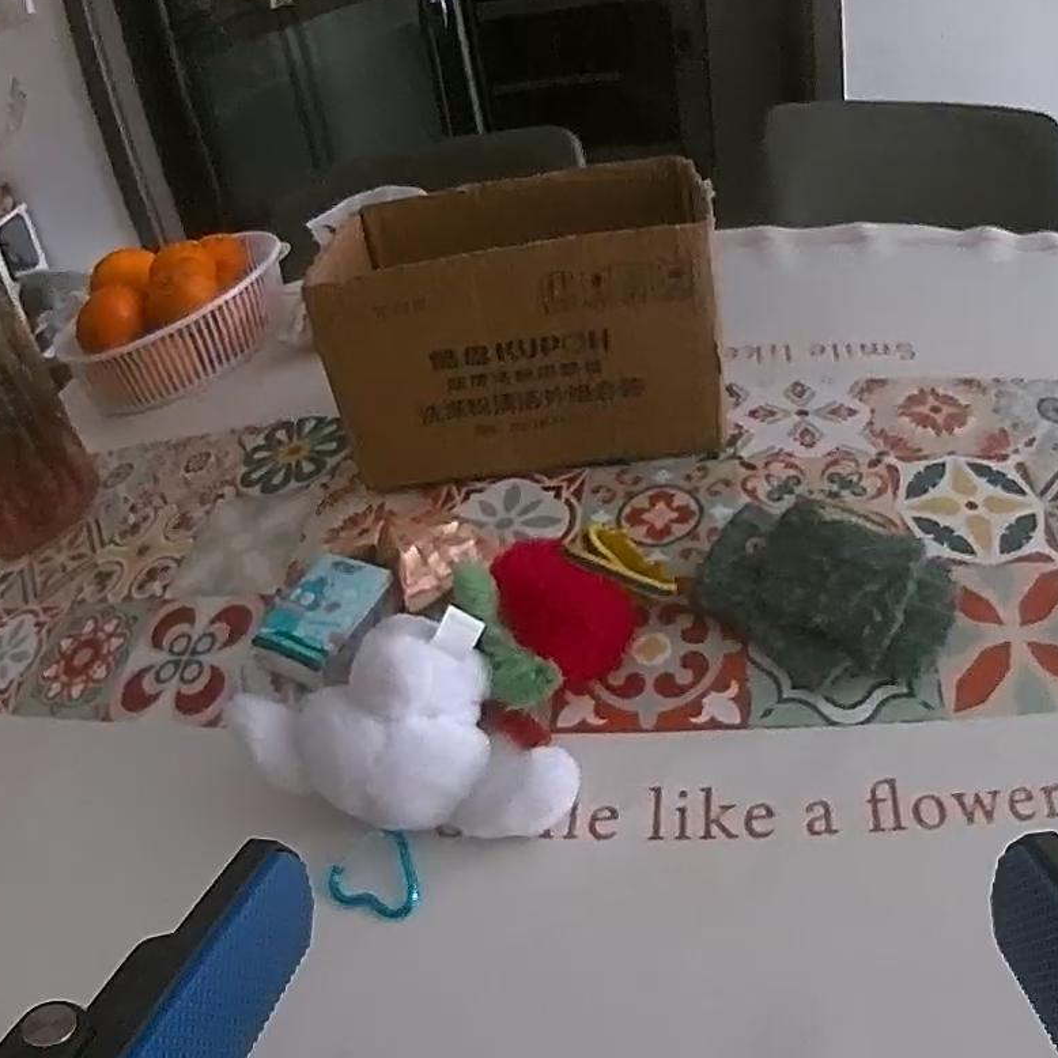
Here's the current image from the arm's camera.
Out of the cardboard box at (503,325) and the white plush, which is closer in?
A. the cardboard box
B. the white plush
B

Before I go further, how long is the red fuzzy toy at (565,613)?
A. 3.0 inches
B. 1.6 inches
A

